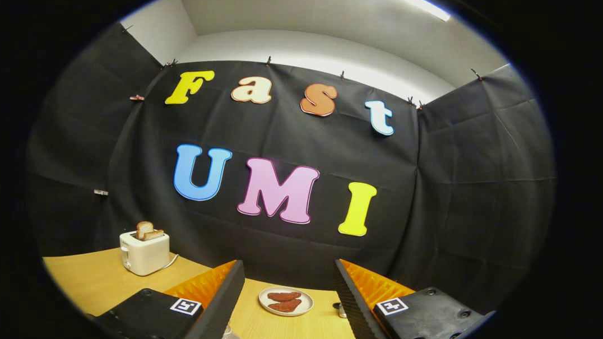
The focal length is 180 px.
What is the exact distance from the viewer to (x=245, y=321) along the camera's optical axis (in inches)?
12.03

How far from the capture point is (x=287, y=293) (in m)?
0.536

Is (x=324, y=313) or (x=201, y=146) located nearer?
(x=324, y=313)

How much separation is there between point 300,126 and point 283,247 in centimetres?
66.9

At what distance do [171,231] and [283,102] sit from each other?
3.200 ft

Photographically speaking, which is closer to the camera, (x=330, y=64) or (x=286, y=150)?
(x=286, y=150)

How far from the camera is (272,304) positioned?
442 millimetres

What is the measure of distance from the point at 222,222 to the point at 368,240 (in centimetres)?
70.8

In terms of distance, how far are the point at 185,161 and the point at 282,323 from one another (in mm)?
909

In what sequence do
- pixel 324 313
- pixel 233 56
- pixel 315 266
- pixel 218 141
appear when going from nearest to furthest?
pixel 324 313 → pixel 315 266 → pixel 218 141 → pixel 233 56

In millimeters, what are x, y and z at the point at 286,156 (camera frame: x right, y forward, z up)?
(-69, 854, 70)

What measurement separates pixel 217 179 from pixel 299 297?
27.25 inches

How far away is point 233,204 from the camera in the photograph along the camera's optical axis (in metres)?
0.782

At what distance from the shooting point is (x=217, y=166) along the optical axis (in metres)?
0.814

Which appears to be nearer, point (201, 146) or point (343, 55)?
point (201, 146)

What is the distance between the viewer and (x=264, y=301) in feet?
1.506

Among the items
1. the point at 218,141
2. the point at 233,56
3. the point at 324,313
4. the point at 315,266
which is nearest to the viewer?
the point at 324,313

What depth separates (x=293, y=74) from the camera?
0.979m

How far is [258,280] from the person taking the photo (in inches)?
27.82

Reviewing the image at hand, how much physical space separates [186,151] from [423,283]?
143.2 centimetres

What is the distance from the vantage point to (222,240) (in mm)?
739

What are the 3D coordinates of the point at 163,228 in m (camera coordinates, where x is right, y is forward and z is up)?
(-0.729, 0.718, -0.336)

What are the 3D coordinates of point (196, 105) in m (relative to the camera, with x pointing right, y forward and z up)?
(-0.593, 0.882, 0.447)
